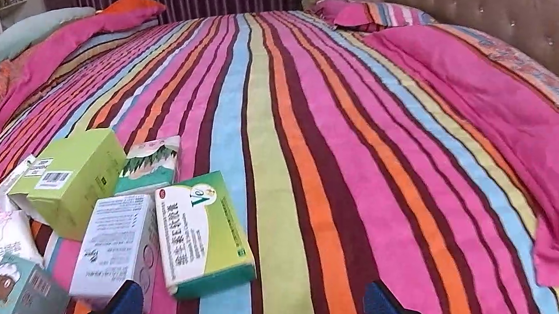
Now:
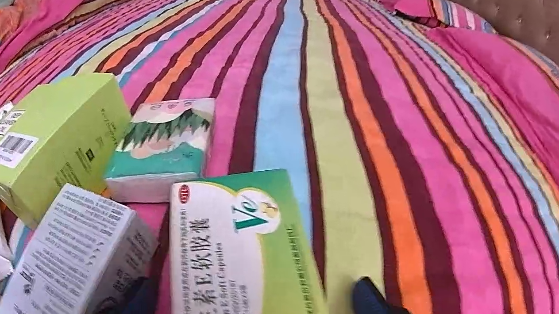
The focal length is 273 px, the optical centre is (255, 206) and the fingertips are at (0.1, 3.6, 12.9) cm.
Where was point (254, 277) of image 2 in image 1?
[203, 225]
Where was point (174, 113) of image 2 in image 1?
[153, 149]
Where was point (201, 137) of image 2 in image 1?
[171, 161]
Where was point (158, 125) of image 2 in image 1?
[144, 158]
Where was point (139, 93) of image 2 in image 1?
[127, 139]
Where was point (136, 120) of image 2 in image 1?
[130, 156]
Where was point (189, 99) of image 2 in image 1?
[162, 139]
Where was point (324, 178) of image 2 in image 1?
[255, 173]
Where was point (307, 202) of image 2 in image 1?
[244, 189]
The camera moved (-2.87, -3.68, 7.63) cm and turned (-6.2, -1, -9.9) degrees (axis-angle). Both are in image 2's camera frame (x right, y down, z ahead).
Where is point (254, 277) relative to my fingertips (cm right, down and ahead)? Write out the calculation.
Match in image 1: (203, 225)
Lens distortion: small
Without the rotation = (203, 225) rotated by (6.2, 1, 9.9) degrees = (208, 187)
Disparity in y = 187 − 277 = -90 px
Pixels from centre = 187 − 206 = -19 px
Depth = (focal length × move down − pixels from centre × move ahead) / disparity = (273 × (-3.68) − (-19) × 7.63) / (-90) = (-1004.64 − (-144.97)) / (-90) = -859.67 / (-90) = 9.6 cm
Right of the camera = (x − centre x) × depth / focal length = (254 − 255) × 9.6 / 273 = 0.0 cm
Down from the camera = (y − centre y) × depth / focal length = (277 − 206) × 9.6 / 273 = 2.5 cm
Offset = (right, down, depth) − fingertips = (0.0, 2.5, 9.6) − (0.1, 3.6, 12.9) = (-0.1, -1.1, -3.3) cm
Is that point where the fingertips would close? no
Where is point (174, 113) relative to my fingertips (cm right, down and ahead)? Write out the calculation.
Match in image 1: (153, 149)
Lens distortion: too large to triangulate
Estimated depth ≈ 14.6 cm
Right of the camera ≈ -4.7 cm
Down from the camera ≈ -5.4 cm
Offset = (right, down, depth) − fingertips = (-4.7, -5.4, 14.6) − (0.1, 3.6, 12.9) = (-4.8, -9.0, 1.7) cm
Is that point where the fingertips would close? no
